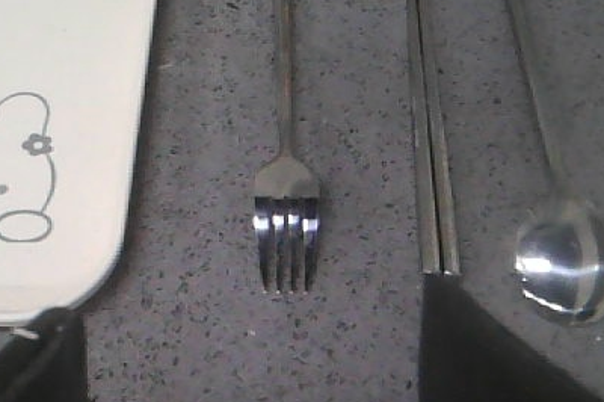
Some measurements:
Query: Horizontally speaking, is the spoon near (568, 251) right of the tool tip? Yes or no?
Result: Yes.
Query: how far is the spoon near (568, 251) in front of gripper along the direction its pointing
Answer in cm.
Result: Roughly 14.4 cm.
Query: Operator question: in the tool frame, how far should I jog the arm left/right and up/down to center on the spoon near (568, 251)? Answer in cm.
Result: Right by 11.4 cm / down by 5.8 cm.
